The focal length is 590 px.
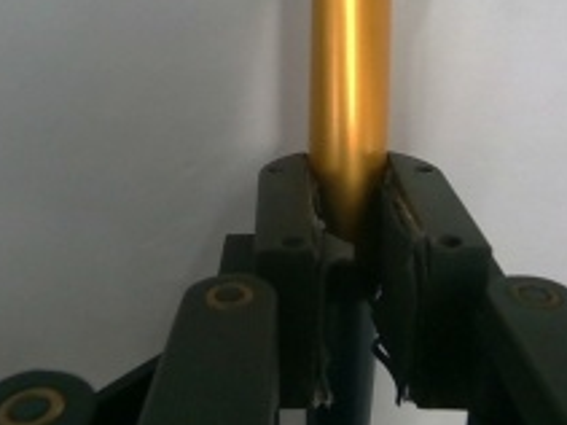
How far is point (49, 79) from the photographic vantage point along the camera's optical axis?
10.8 centimetres

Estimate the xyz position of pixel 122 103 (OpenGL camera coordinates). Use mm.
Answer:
(-30, 21, -109)

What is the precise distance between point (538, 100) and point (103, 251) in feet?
0.294

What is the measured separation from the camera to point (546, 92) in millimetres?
111

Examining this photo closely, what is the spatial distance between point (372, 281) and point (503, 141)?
4.3 centimetres

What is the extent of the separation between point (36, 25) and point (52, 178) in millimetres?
29

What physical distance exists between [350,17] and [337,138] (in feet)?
0.058

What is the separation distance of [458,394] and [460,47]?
6.4 cm

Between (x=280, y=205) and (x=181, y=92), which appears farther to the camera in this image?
(x=181, y=92)

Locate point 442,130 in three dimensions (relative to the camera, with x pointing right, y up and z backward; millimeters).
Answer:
(31, 16, -112)

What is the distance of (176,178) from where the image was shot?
0.113 metres

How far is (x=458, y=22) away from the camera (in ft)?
0.352

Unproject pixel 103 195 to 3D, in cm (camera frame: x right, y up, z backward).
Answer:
(-3.5, 0.4, -11.3)

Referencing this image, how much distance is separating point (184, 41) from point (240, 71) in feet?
0.038

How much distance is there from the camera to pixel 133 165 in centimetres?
11.2

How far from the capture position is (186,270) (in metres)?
0.117

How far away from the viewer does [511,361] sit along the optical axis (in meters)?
0.063

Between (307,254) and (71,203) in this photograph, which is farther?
(71,203)

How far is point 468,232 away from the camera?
0.074 metres

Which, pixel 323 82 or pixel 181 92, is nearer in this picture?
pixel 323 82

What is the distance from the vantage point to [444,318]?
2.93 inches
